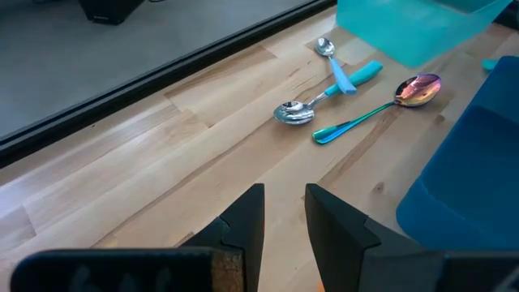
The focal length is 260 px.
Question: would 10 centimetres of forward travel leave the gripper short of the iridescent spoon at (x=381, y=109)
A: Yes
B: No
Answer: A

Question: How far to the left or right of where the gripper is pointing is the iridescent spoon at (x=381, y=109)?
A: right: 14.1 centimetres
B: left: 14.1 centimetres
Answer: A

